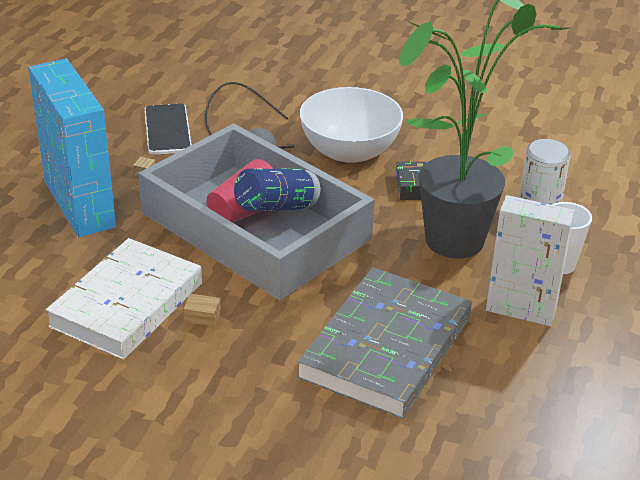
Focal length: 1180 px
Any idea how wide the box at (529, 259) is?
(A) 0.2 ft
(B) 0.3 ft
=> (B)
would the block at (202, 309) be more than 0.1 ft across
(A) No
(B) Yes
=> (B)
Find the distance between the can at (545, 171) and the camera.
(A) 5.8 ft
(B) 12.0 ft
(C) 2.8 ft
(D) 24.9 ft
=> (A)
